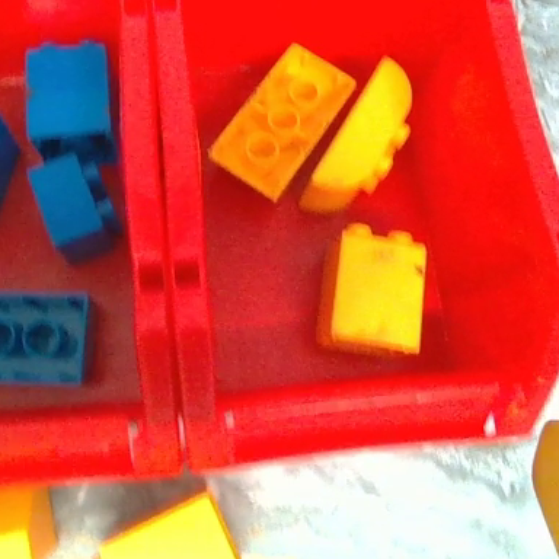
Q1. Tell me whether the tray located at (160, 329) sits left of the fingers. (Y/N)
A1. Y.

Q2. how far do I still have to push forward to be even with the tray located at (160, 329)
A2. 5.7 cm forward.

